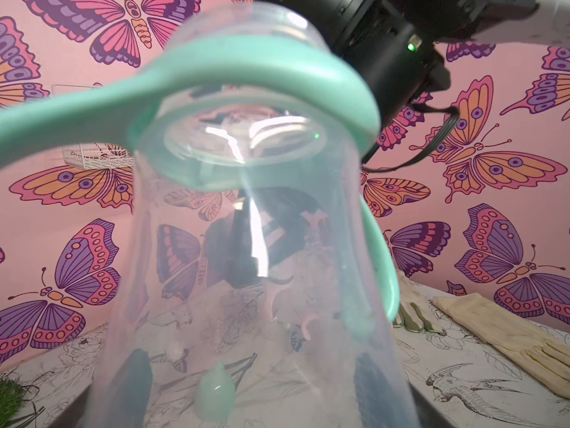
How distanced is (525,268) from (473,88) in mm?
384

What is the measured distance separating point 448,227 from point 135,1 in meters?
0.871

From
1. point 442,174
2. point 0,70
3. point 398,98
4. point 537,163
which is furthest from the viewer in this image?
point 442,174

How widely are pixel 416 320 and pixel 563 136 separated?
0.426m

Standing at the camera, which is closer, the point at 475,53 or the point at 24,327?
the point at 24,327

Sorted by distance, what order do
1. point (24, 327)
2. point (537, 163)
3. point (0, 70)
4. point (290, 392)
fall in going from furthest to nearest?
point (537, 163)
point (24, 327)
point (0, 70)
point (290, 392)

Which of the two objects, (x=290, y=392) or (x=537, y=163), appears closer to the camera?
(x=290, y=392)

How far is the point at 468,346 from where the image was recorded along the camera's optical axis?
1.771ft

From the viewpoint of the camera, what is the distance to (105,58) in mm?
494

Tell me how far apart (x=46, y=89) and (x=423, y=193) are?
855 mm

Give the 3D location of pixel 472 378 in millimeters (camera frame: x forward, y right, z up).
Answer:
(476, 299, -248)

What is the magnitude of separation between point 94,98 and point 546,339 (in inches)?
30.09

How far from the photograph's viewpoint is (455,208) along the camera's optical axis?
70.5cm

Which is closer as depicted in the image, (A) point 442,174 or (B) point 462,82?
(B) point 462,82

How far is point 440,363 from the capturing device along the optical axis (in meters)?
0.500

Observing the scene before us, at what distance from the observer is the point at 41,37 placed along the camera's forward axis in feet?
1.359

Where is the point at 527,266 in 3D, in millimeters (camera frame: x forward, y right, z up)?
(646, 514, -106)

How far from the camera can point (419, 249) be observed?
2.554 ft

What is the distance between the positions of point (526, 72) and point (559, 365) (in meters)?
0.499

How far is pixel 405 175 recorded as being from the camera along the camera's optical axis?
76.2 centimetres

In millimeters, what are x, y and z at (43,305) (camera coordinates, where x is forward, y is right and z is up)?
(466, -468, -168)

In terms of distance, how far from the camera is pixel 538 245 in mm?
628

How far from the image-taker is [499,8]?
17.5 centimetres
